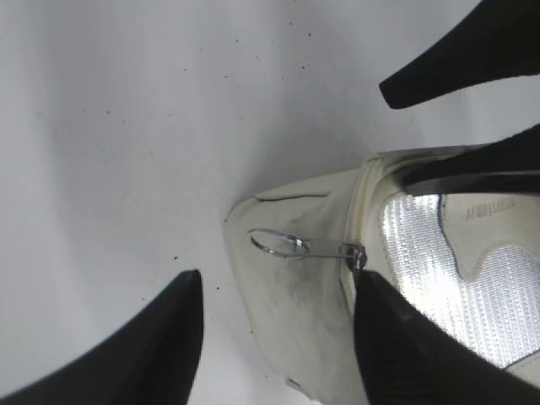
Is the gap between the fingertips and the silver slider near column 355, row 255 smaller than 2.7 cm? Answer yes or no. No.
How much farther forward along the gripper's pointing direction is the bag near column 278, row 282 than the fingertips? ~9.0 cm.
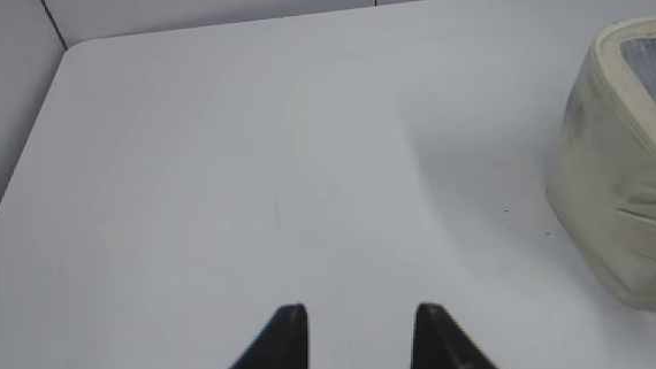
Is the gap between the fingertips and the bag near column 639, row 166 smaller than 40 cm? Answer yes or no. Yes.
